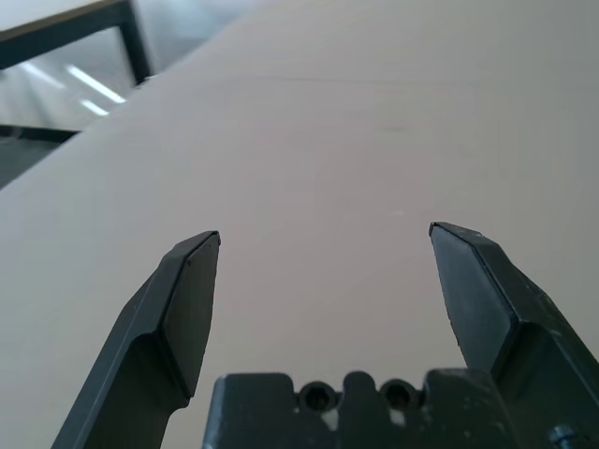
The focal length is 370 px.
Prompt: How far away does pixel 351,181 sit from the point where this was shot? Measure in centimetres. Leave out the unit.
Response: 27.7

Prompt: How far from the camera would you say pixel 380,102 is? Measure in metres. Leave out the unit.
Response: 0.384

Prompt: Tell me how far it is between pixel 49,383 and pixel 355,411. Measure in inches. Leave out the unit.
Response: 6.5

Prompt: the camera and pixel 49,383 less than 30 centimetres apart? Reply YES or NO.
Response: YES

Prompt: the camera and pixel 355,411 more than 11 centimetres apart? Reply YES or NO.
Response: NO

